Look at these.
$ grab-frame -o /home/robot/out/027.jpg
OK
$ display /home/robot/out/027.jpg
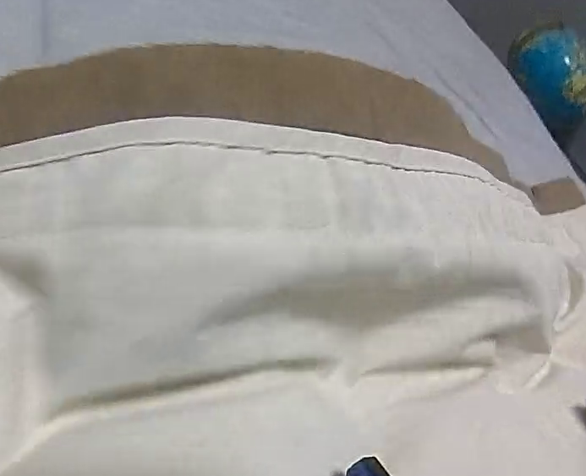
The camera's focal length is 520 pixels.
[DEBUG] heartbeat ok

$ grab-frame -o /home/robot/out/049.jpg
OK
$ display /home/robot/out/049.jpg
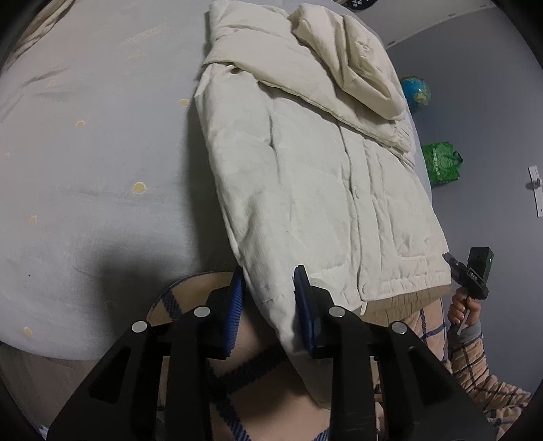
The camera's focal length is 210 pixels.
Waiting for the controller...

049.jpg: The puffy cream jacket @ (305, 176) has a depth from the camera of 8.8 inches.
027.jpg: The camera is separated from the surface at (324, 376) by 5.7 inches.
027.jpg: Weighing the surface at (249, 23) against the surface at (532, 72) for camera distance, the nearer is the surface at (249, 23).
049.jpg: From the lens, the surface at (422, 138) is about 54.1 inches away.
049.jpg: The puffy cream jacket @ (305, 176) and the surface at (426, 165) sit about 58.0 inches from each other.
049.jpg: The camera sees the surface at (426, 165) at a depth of 45.7 inches.
